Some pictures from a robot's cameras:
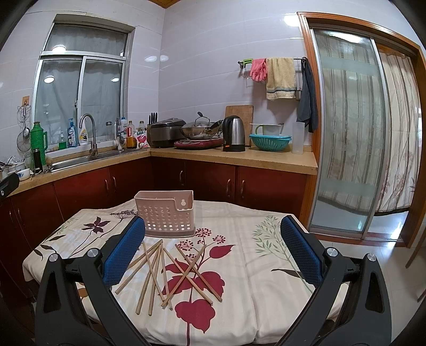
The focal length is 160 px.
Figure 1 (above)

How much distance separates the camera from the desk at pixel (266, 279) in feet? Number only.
1.1
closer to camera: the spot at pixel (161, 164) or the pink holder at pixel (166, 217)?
pink holder at pixel (166, 217)
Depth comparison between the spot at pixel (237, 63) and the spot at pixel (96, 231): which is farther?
spot at pixel (237, 63)
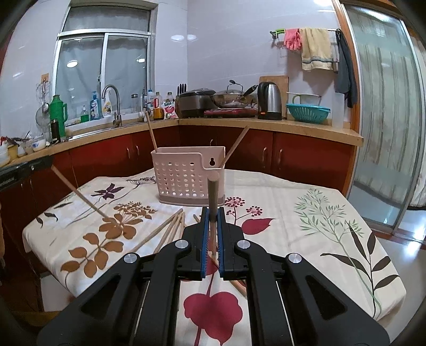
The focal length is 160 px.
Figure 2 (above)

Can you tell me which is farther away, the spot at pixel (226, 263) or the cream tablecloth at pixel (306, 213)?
cream tablecloth at pixel (306, 213)
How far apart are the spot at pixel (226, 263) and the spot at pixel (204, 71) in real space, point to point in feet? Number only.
6.1
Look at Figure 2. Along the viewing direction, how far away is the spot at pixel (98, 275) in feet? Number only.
0.6
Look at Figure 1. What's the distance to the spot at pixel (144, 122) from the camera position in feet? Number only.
4.9
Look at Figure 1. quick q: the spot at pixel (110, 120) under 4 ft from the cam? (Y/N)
N
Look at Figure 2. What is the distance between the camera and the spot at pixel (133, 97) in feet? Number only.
4.5
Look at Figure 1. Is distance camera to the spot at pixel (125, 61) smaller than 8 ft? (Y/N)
Y
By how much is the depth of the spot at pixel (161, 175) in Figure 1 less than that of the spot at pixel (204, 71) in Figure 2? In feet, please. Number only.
1.1
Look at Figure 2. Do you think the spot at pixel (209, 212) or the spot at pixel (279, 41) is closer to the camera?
spot at pixel (209, 212)
